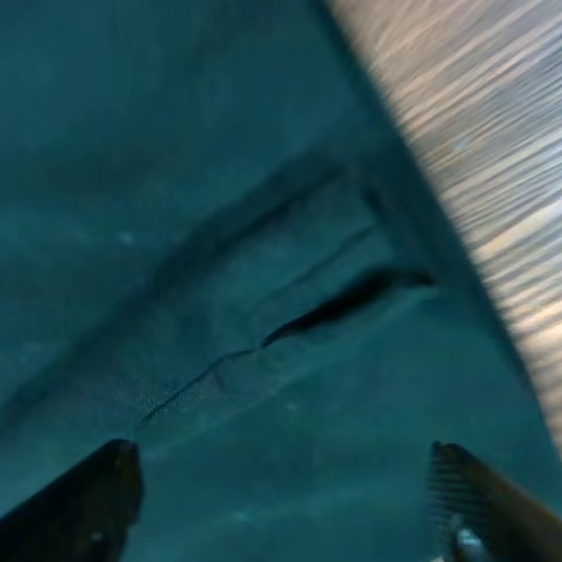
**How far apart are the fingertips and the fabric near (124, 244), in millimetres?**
90

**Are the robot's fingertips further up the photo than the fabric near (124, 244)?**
no

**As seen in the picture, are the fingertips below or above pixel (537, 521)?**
above

